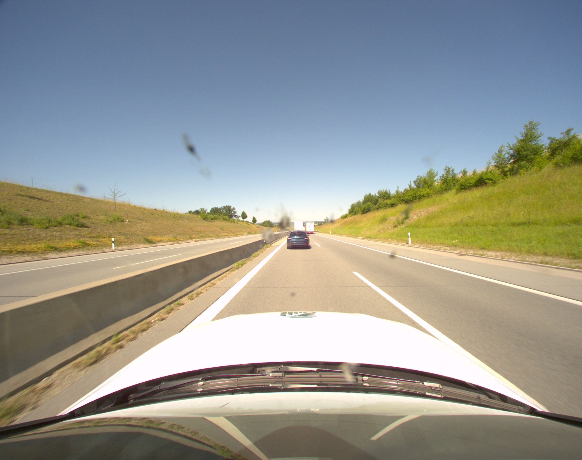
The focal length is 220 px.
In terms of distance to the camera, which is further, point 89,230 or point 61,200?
point 61,200

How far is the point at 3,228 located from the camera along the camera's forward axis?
1624cm

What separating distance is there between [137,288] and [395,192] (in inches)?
2166

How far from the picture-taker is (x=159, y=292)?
14.6 ft

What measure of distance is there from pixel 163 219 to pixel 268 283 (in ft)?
145

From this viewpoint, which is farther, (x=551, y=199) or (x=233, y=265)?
(x=551, y=199)

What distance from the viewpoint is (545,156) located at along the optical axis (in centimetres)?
2460

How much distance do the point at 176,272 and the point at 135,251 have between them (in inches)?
688

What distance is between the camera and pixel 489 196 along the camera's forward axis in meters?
20.6

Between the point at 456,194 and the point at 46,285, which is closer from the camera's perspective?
the point at 46,285

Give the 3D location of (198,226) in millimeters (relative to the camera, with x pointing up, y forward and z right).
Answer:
(470, 51139, -22653)

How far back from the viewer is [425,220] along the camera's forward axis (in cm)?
2490

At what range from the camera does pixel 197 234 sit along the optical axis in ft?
144

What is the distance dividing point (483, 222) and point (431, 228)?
5.36 meters

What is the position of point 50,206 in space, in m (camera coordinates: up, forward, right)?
(2.46, 24.11, -27.10)

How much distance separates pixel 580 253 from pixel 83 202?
46.9 meters

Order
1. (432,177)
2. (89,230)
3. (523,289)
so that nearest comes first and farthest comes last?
(523,289), (89,230), (432,177)

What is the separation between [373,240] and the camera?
2836cm

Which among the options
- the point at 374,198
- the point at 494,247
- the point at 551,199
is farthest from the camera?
the point at 374,198

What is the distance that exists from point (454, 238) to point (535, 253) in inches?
252

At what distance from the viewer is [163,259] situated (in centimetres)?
1319

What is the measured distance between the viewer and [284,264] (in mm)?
9382

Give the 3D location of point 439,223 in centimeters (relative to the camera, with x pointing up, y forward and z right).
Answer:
(55, 2174, 1441)
